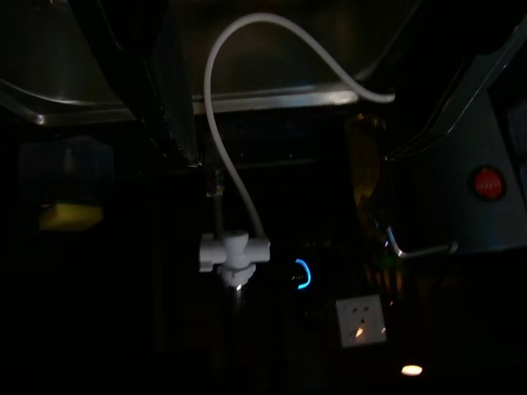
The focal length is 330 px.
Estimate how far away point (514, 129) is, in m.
0.553
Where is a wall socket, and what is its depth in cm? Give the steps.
Location: (361, 320)
Opposite edges: (357, 298), (365, 344)
Span in pixels = √((365 − 357)² + (344 − 298)²) = 47 px
True span ≈ 8.1 cm
Distance = focal length × true span / span in pixels = 330 × 8.1 / 47 = 56.9 cm
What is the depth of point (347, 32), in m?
0.485
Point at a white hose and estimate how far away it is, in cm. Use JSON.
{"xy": [253, 18], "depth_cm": 49.0}
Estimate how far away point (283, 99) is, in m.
0.526
